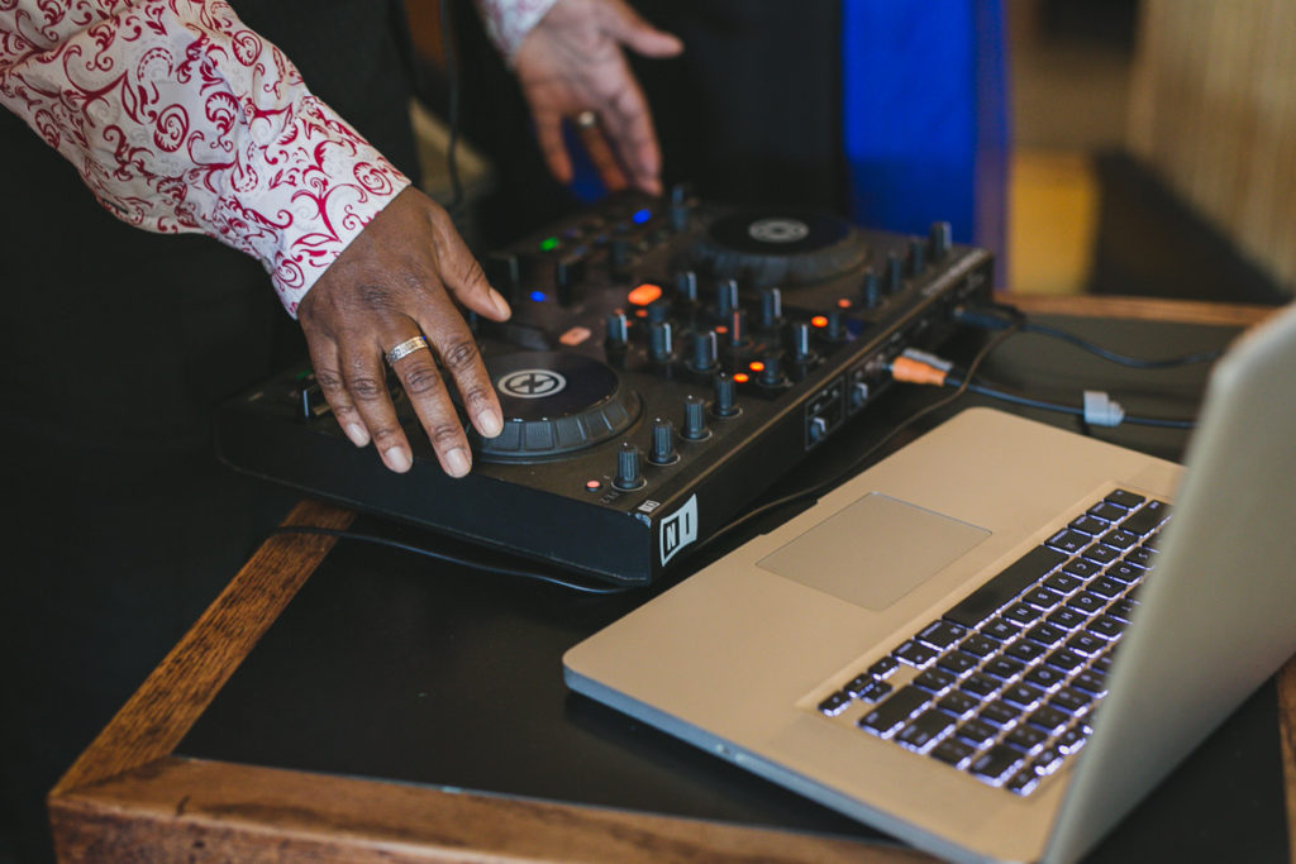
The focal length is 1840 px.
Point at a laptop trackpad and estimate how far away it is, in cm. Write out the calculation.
Pixel: (873, 549)
Edges: (757, 564), (987, 531)
Span in pixels = sqrt((987 - 757)^2 + (564 - 531)^2) = 232 px
True span: about 11.6 cm
Depth = focal length * true span / span in pixels = 1840 * 11.6 / 232 = 92.0 cm
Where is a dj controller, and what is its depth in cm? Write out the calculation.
Pixel: (642, 378)
Edges: (248, 472), (989, 259)
Span in pixels = sqrt((989 - 248)^2 + (472 - 259)^2) = 771 px
True span: about 42.7 cm
Depth = focal length * true span / span in pixels = 1840 * 42.7 / 771 = 101.9 cm
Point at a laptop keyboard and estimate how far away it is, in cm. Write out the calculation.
Pixel: (1018, 653)
Edges: (909, 749), (1168, 516)
Span in pixels = sqrt((1168 - 909)^2 + (749 - 516)^2) = 348 px
True span: about 15.4 cm
Depth = focal length * true span / span in pixels = 1840 * 15.4 / 348 = 81.4 cm
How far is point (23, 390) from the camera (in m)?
1.110
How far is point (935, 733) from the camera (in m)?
0.777
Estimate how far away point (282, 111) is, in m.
0.965
